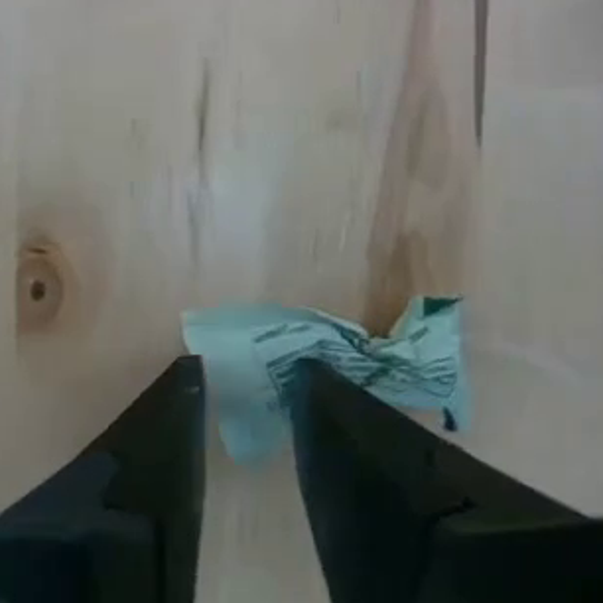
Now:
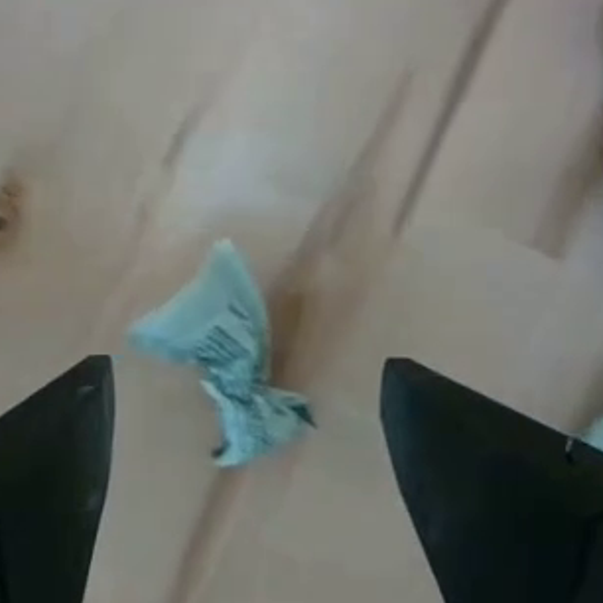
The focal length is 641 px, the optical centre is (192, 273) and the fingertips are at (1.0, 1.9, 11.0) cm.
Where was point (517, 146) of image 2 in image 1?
out of view
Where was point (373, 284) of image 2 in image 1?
[475, 200]
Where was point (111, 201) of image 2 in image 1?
[153, 218]
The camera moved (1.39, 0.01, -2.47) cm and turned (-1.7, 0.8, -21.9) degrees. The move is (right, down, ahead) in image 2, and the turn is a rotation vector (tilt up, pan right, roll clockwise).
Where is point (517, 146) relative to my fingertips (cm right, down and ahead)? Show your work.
Same point in image 1: out of view, so can't triangulate
Depth by eye ≈ 15.0 cm
Right of the camera = (x - centre x) × depth / focal length = (517 - 192) × 15.0 / 641 = 7.6 cm
Down from the camera = (y - centre y) × depth / focal length = (146 - 273) × 15.0 / 641 = -3.0 cm
Offset = (right, down, depth) - fingertips = (7.6, -3.0, 15.0) - (1.0, 1.9, 11.0) = (6.6, -4.9, 4.0) cm
Between the fingers? no
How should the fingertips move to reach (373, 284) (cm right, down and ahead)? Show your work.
Same point in image 1: (475, 200)
Lens distortion: small
With the camera's turn undone = (475, 200) rotated by (1.7, -0.8, 21.9) degrees = (475, 290)
Shift in x = 475 - 373 = 102 px
Pixels from centre = 475 - 192 = 283 px
Depth = (focal length × move right - pixels from centre × move ahead) / shift = (641 × 1.39 - 283 × (-2.47)) / 102 = (890.99 - (-699.01)) / 102 = 1590 / 102 = 15.6 cm
Right of the camera = (x - centre x) × depth / focal length = (373 - 192) × 15.6 / 641 = 4.4 cm
Down from the camera = (y - centre y) × depth / focal length = (284 - 273) × 15.6 / 641 = 0.3 cm
Offset = (right, down, depth) - fingertips = (4.4, 0.3, 15.6) - (1.0, 1.9, 11.0) = (3.4, -1.6, 4.6) cm
Between the fingers? no
